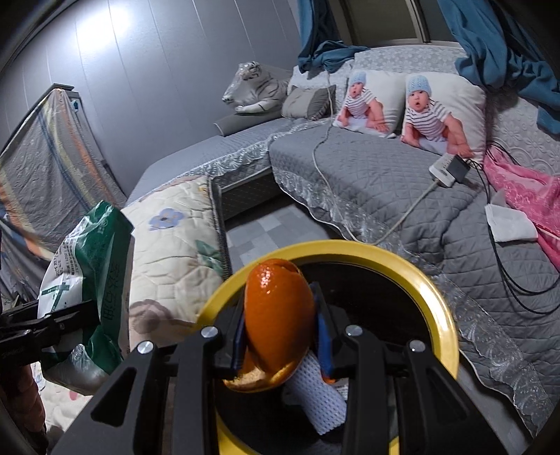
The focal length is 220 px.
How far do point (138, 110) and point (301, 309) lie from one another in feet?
7.19

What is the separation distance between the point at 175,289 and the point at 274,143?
100.4cm

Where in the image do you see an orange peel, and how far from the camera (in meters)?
(280, 315), 0.082 meters

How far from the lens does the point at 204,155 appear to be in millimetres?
1260

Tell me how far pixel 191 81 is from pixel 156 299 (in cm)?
204.8

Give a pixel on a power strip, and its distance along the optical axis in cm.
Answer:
[448, 168], 44.1 cm

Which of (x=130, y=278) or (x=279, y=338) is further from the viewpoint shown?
(x=130, y=278)

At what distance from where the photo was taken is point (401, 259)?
210mm

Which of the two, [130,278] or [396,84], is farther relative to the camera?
[396,84]

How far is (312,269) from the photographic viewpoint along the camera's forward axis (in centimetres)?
26.8

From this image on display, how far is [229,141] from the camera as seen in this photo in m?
1.40

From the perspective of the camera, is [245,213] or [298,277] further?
[245,213]

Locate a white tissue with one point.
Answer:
[508,220]

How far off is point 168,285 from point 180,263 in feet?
0.15

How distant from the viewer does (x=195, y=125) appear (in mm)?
1712

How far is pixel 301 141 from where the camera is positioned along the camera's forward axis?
3.067ft

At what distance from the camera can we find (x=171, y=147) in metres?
1.73

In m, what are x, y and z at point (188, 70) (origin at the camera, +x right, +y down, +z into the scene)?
(-0.837, -1.525, 1.373)

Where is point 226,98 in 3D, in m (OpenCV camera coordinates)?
(-0.449, -1.164, 1.476)

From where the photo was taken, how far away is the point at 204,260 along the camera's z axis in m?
0.33
